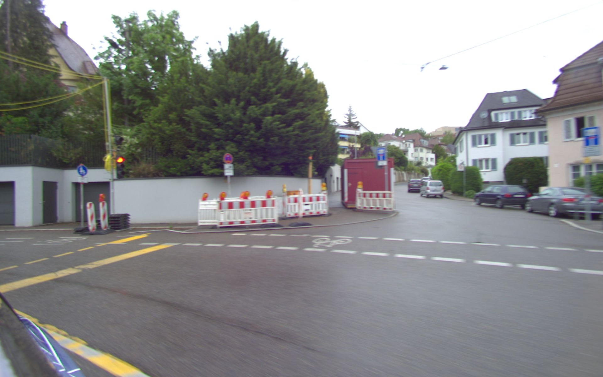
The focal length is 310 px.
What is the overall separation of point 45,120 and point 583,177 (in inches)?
1204

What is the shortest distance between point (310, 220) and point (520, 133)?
35.0 m

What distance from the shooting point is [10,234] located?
1213cm

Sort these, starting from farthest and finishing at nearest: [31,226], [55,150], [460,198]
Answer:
[460,198] → [55,150] → [31,226]

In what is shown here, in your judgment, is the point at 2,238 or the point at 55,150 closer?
the point at 2,238

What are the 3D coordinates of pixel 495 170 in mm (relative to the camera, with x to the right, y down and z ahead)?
(23085, -1965, 36438)

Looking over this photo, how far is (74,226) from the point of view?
14.6 meters

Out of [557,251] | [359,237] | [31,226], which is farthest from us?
[31,226]

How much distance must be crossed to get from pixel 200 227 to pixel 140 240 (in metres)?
3.56

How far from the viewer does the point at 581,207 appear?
1305 centimetres

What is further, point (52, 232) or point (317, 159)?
point (317, 159)

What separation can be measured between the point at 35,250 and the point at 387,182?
1669cm

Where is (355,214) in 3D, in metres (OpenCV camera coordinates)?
(3.02, 1.34, 16.09)

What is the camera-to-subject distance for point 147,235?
35.6 ft

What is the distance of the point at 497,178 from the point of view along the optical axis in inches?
1430

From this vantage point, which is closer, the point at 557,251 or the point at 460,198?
the point at 557,251

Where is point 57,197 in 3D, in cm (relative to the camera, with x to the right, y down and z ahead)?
(-1242, 49, 1625)

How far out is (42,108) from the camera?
17.2 m

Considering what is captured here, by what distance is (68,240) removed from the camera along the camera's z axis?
10.1 m

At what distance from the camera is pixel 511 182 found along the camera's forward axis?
34019mm

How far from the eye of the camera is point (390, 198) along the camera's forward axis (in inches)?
631

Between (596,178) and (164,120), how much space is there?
75.8ft

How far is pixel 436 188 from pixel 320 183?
17.1 metres
